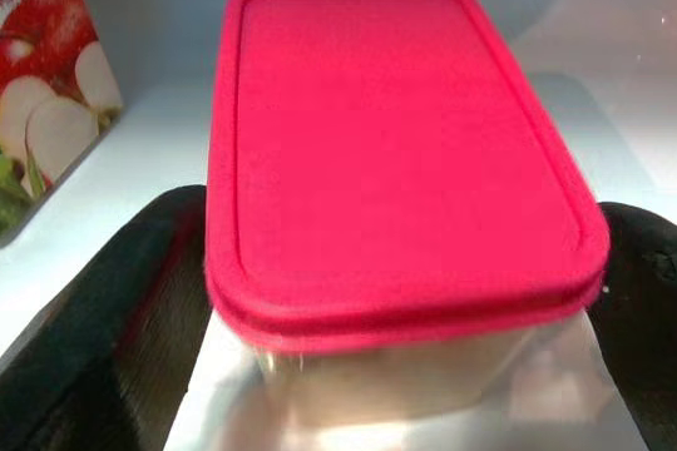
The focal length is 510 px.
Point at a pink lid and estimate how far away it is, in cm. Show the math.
Pixel: (399, 194)
Edges: (209, 169), (571, 158)
Size in pixels = √((571 - 209)² + (169 - 158)²) = 362 px
Actual size ≈ 5.9 cm
Depth = focal length · actual size / size in pixels = 510 · 5.9 / 362 = 8.3 cm
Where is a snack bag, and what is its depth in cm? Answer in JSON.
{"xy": [39, 89], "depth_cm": 14.7}
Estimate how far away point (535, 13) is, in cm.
23.0
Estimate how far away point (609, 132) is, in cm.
19.5
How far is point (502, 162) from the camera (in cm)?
8.3
